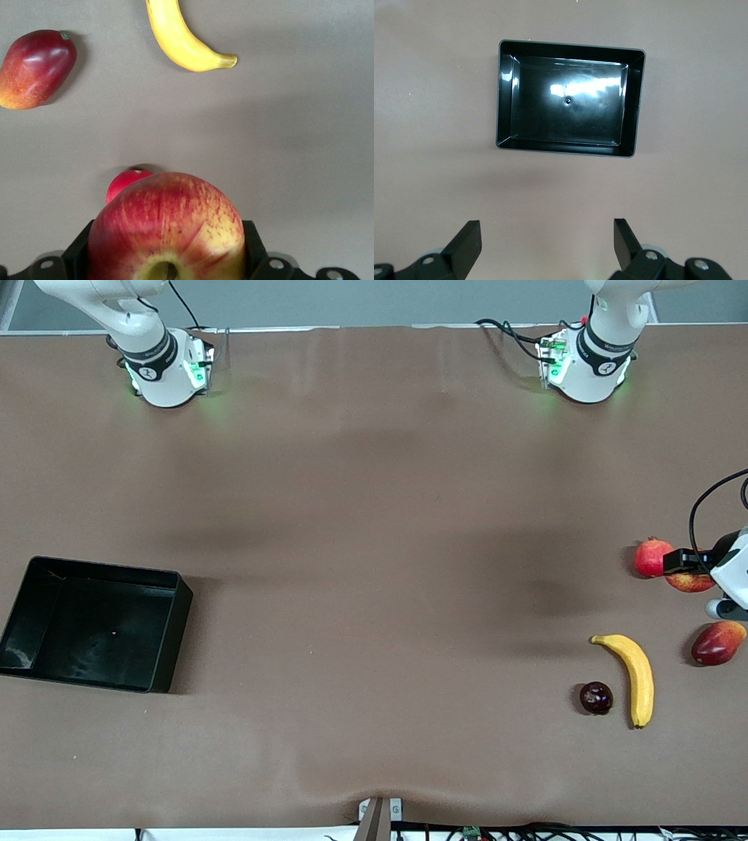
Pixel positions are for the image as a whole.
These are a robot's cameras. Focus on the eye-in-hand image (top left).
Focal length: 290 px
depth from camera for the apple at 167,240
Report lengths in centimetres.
11.9
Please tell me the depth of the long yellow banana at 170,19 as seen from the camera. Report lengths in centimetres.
31.9
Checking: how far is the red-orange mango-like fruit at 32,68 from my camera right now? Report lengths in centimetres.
32.3
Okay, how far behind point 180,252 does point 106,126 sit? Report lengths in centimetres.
28.5
